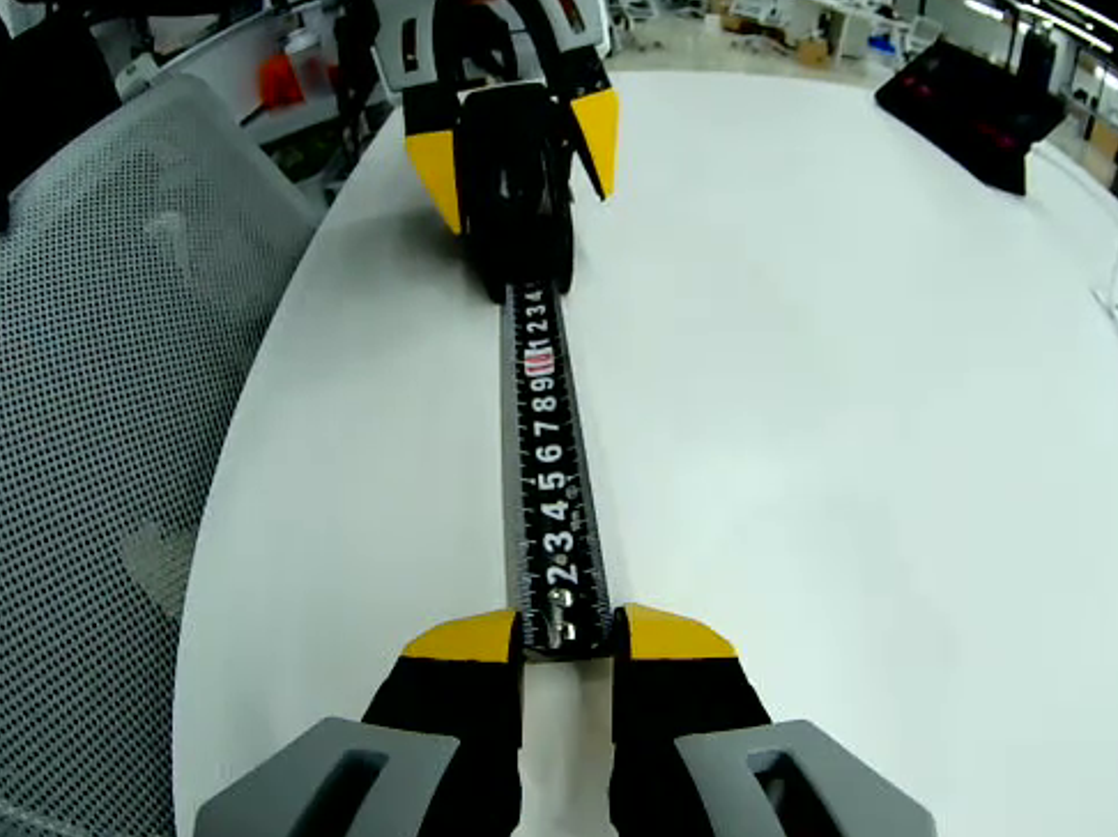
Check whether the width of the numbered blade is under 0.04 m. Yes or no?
Yes

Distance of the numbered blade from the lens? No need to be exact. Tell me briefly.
Close to 0.13 m.

